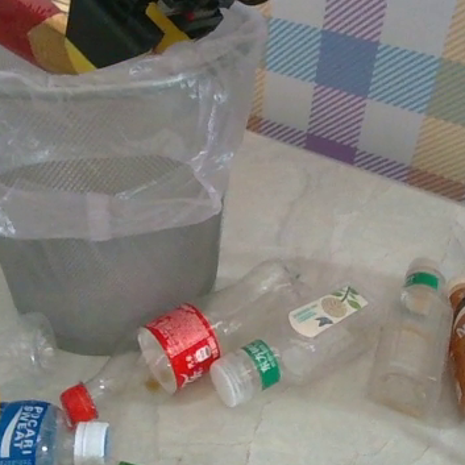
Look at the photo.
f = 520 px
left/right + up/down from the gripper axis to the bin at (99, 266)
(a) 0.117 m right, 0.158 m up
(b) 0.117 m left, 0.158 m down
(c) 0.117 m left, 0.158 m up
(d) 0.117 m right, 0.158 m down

b

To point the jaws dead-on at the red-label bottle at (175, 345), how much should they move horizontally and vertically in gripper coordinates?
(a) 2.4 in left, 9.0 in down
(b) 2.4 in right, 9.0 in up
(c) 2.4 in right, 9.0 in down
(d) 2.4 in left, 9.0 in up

a

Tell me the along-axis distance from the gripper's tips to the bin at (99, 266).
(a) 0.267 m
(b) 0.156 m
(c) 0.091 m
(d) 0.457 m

a

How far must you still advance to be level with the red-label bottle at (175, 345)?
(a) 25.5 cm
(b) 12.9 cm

a

